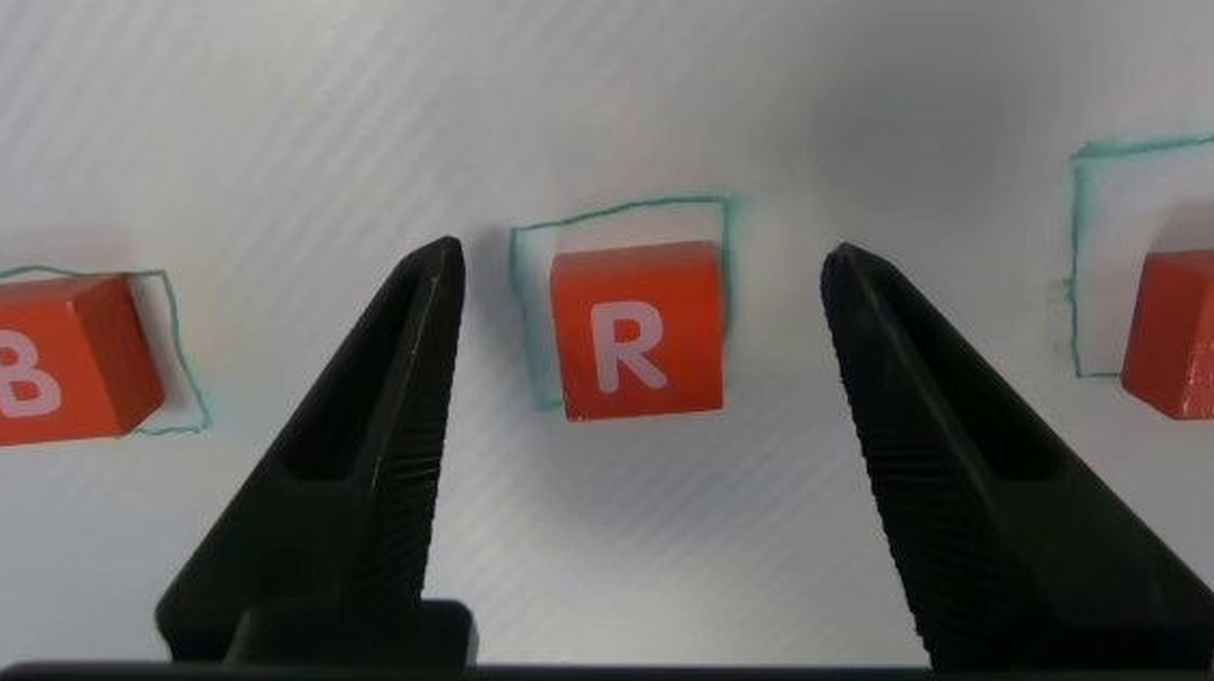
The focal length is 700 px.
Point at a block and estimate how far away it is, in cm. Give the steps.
Location: (1210, 337)
Edges: (1203, 251), (1203, 419)
Size in the image = 419 - 251 = 168 px
True size: about 3.1 cm
Distance = focal length * true size / size in the image = 700 * 3.1 / 168 = 12.9 cm
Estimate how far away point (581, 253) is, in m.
0.134
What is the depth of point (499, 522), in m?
0.157
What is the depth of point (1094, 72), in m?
0.124
